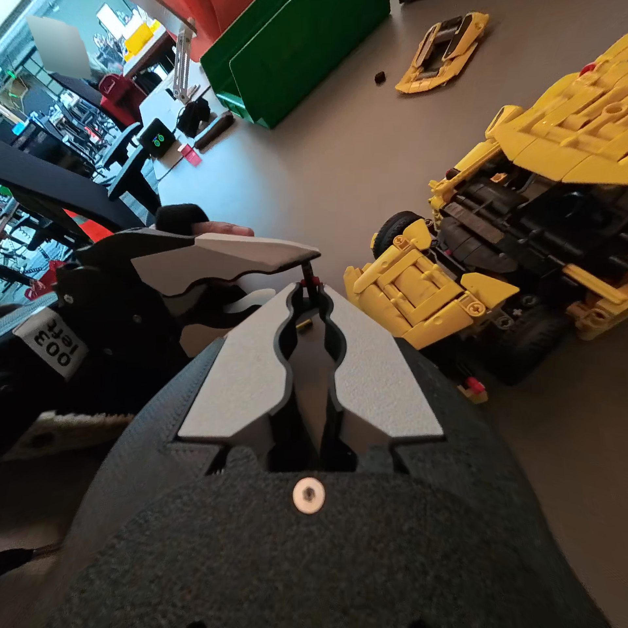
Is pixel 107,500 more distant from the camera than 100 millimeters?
no

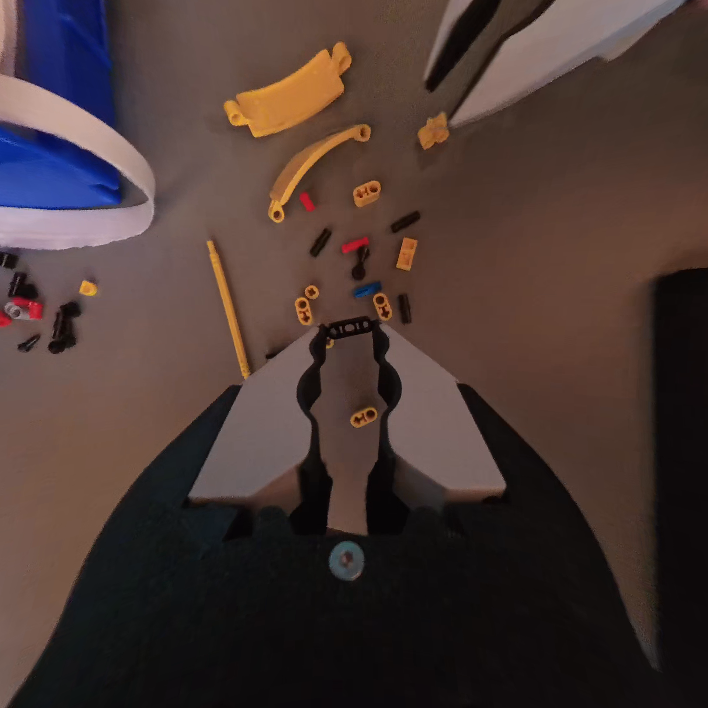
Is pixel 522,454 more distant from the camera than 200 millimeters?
no

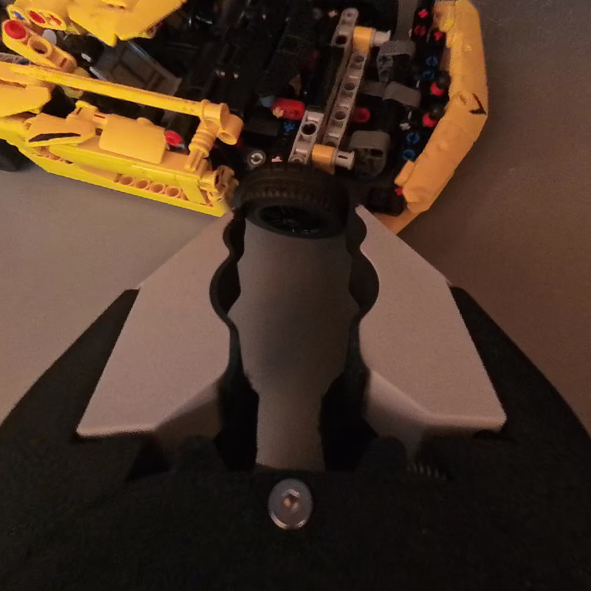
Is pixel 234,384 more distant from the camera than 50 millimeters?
yes

